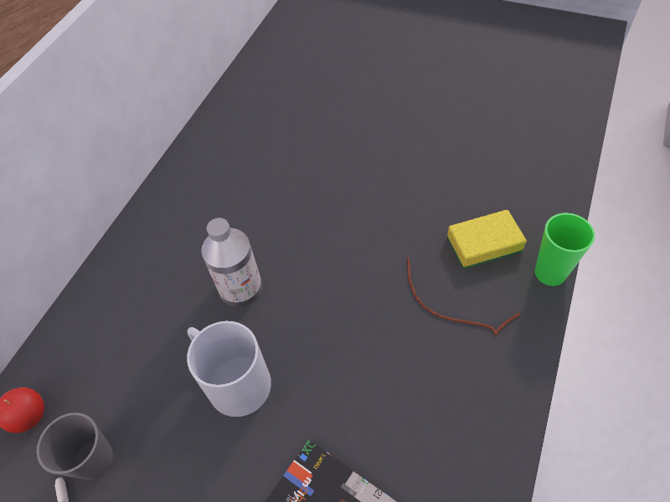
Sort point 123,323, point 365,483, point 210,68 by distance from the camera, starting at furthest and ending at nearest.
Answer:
point 210,68
point 123,323
point 365,483

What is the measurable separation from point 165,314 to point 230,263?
17.1 centimetres

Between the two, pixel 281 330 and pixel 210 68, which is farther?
pixel 210 68

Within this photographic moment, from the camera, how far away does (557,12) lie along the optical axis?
125.8 cm

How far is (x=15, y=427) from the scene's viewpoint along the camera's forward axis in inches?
30.31

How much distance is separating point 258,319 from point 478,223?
1.231ft

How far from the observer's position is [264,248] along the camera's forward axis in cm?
95.4

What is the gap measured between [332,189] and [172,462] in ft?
1.659

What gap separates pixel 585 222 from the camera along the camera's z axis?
0.816 m

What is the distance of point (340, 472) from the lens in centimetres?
74.1

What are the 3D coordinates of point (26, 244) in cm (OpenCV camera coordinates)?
(-44.2, -0.9, 83.1)

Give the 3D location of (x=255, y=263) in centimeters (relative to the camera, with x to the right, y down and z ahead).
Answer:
(-11.8, 1.9, 85.7)

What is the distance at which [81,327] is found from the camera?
0.891m

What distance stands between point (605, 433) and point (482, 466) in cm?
107.2

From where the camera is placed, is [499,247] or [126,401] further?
[499,247]

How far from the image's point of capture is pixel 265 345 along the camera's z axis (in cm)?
85.7

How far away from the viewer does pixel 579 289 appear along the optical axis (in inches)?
74.05
